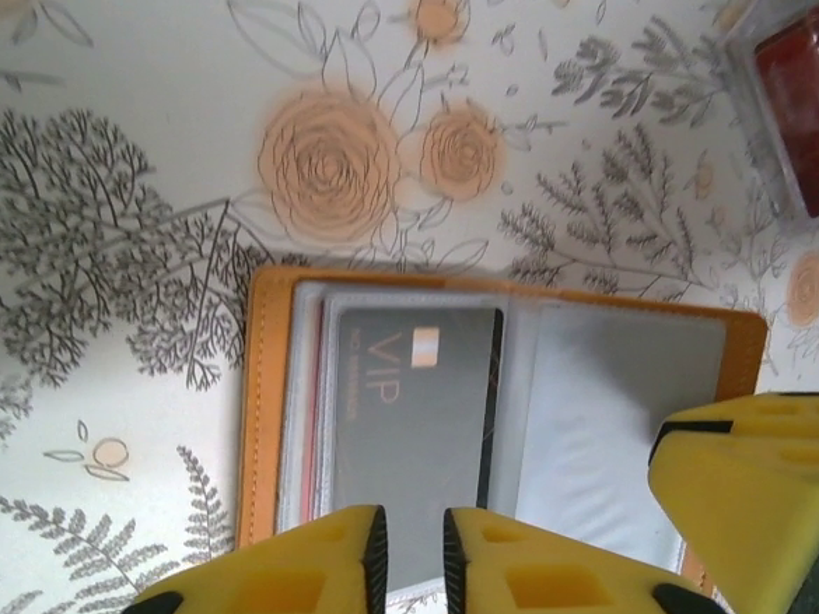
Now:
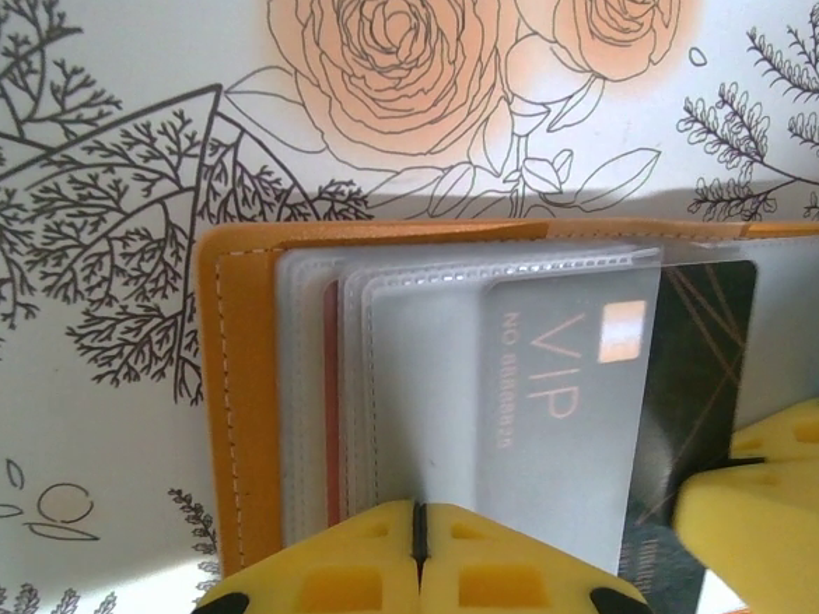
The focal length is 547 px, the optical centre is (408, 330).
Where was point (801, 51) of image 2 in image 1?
[569, 186]
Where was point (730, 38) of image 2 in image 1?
[525, 179]
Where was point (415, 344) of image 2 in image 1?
[339, 350]
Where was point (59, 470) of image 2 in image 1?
[110, 430]
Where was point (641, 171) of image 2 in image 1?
[477, 253]
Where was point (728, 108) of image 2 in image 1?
[528, 217]
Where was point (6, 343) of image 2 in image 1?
[89, 345]
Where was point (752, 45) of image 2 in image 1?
[539, 183]
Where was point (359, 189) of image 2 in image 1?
[305, 260]
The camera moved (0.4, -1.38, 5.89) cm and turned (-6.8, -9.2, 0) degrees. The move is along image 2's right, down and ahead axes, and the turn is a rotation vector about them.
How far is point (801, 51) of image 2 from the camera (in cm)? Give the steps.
Match in image 1: (569, 186)
Lens distortion: small
Without the rotation = (569, 186) rotated by (6.8, 9.2, 0) degrees = (679, 102)
Shift in x = 679 - 801 = -122 px
Pixels from centre = 679 - 408 = 271 px
Depth = (focal length * move right - pixels from centre * move ahead) / shift = (547 * 0.4 - 271 * 5.89) / (-122) = (218.8 - 1596.19) / (-122) = -1377.39 / (-122) = 11.3 cm
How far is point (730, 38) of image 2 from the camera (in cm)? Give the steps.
Match in image 1: (525, 179)
Lens distortion: small
Without the rotation = (525, 179) rotated by (6.8, 9.2, 0) degrees = (628, 96)
Shift in x = 628 - 730 = -102 px
Pixels from centre = 628 - 408 = 220 px
Depth = (focal length * move right - pixels from centre * move ahead) / shift = (547 * 0.4 - 220 * 5.89) / (-102) = (218.8 - 1295.8) / (-102) = -1077 / (-102) = 10.6 cm
